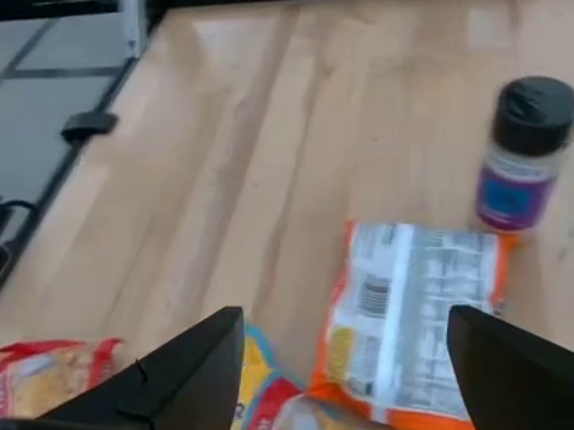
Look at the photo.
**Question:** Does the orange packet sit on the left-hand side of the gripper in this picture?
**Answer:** nope

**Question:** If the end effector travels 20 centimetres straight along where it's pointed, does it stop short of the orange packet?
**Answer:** nope

